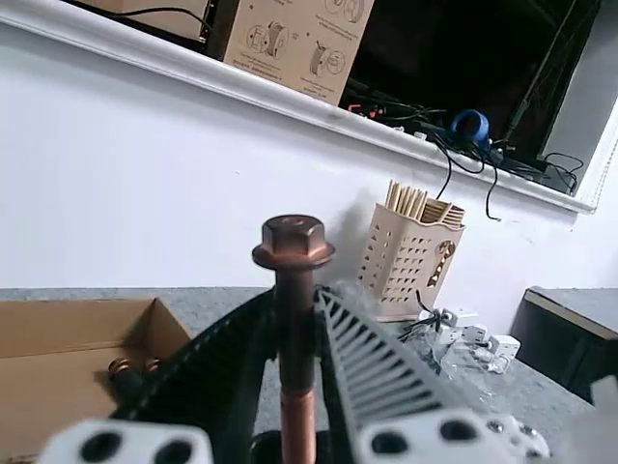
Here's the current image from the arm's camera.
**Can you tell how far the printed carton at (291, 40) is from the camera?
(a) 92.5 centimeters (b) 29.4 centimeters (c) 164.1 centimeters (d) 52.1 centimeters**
d

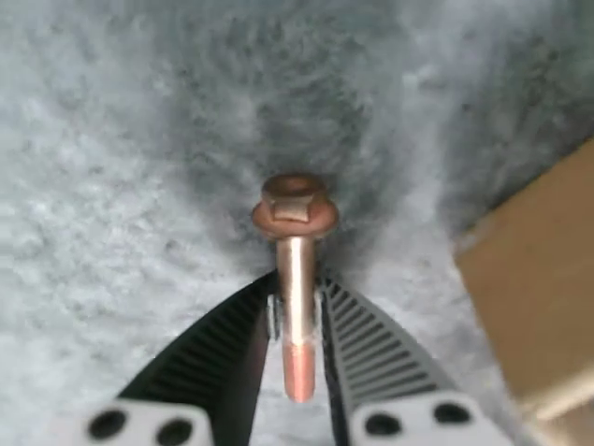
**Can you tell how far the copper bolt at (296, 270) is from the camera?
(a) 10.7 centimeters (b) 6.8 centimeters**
a

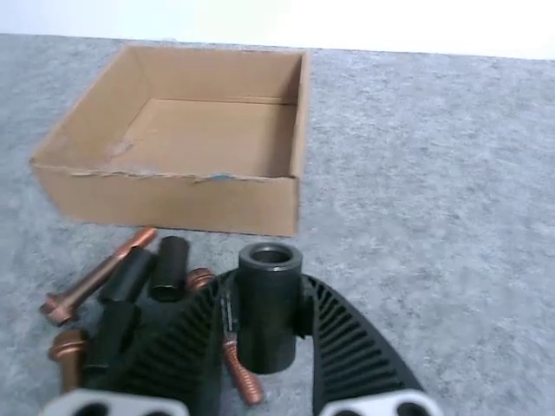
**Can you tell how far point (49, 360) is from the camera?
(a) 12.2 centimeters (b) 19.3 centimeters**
b

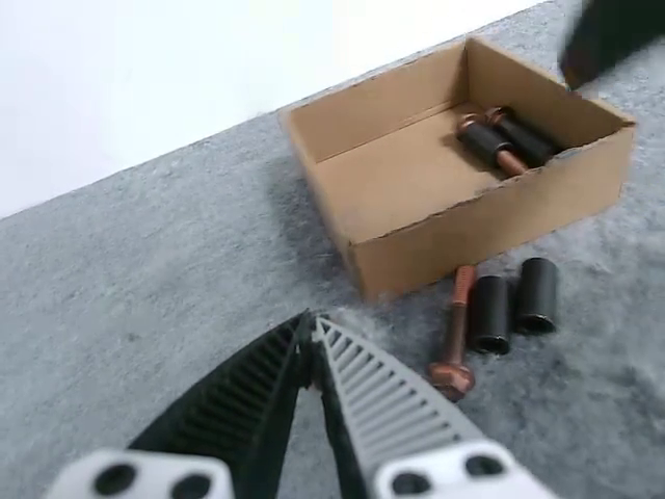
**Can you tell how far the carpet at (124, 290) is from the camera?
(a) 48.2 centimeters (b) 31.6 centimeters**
b

